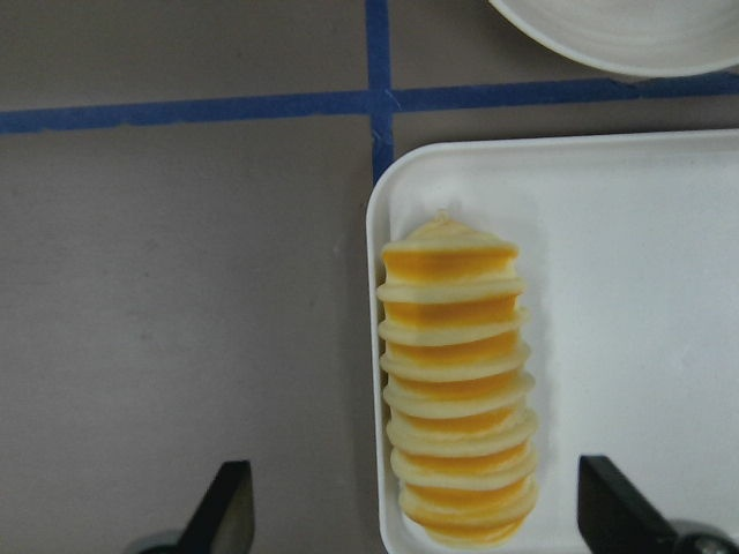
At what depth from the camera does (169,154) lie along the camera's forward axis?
0.24 metres

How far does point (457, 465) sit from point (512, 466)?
2.5 centimetres

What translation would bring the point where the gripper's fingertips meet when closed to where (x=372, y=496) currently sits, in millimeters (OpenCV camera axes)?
(-11, 57, 122)

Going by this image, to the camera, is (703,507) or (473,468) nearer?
(473,468)

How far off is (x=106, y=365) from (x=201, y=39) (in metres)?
0.16

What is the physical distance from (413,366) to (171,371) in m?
0.12

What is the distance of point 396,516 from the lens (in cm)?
27.7

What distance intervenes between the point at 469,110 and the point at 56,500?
28.9 cm

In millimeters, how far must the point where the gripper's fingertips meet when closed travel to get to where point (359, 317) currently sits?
109

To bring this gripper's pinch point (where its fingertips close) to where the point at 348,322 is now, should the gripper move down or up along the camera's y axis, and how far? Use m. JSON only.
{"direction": "up", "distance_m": 0.036}

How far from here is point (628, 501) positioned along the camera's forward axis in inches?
4.67

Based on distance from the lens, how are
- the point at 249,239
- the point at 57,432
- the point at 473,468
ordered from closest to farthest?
the point at 473,468, the point at 249,239, the point at 57,432

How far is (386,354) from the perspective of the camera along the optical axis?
240 mm

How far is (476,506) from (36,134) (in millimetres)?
257

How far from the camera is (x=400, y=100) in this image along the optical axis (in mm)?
238

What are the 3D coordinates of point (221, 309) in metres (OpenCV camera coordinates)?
(-0.072, 0.015, 0.259)

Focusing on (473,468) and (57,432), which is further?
(57,432)

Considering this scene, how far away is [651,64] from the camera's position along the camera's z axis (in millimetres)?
211

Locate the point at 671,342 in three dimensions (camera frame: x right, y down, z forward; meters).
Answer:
(0.146, 0.031, 0.261)

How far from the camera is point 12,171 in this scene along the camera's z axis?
245mm

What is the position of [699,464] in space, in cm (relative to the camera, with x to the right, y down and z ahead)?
(16.9, 9.6, 27.5)

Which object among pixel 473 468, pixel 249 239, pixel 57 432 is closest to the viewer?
pixel 473 468

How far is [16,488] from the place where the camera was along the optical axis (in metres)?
0.28

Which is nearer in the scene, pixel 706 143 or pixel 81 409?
pixel 706 143

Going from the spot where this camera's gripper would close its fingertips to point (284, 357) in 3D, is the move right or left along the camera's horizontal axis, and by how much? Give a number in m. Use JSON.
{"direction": "left", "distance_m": 0.055}

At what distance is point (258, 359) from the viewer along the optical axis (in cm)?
26.5

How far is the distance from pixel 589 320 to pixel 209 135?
0.20 m
